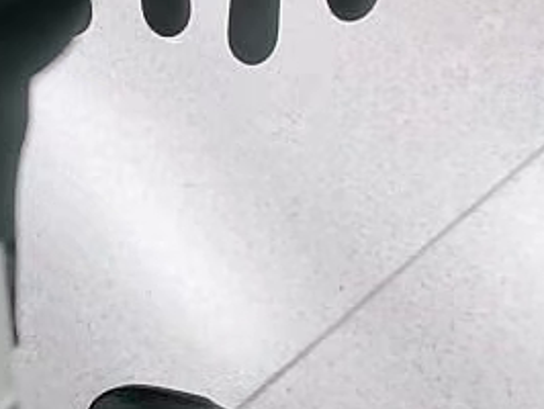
- Is point (162, 21) set back farther from the camera than point (127, 238)? True or false?
- false
- What depth does the camera see point (221, 375) at?
- roughly 55.6 cm
- Compute the norm of the vector from point (140, 336) to point (342, 356).
- roughly 17.3 cm
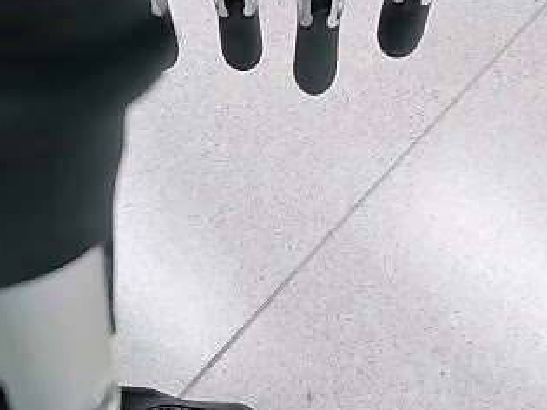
- Is point (398, 327) set back farther from the camera than point (108, 216)? True or false?
- true
- What depth does the camera see point (46, 221) at?
- roughly 6.5 cm
- Compute the norm of the vector from point (46, 221) to point (398, 327).
- roughly 51.9 cm
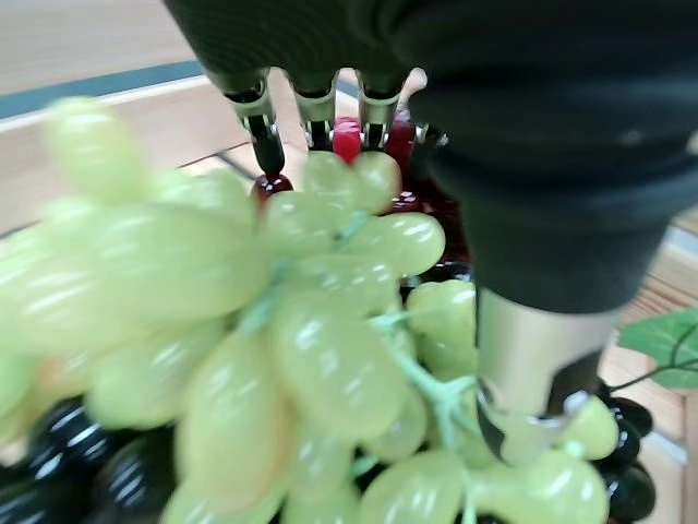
- Is point (303, 229) set back farther from the camera than point (588, 369)? True or false?
- true
- What depth does the camera see point (156, 311) at?
- roughly 7.9 cm
- Compute the norm of the vector from point (3, 438) to point (588, 369).
- roughly 14.5 cm
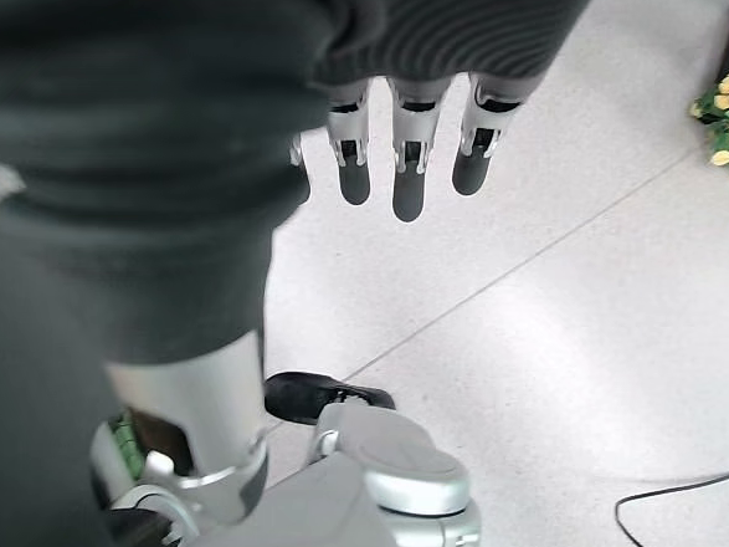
- Is point (539, 292) set back farther from the camera than point (357, 68)? True or false?
- true
- What depth does the camera see point (513, 46) at?
- roughly 7.5 cm
- Compute the norm of the vector from point (329, 264) to point (539, 292).
- roughly 34.1 cm
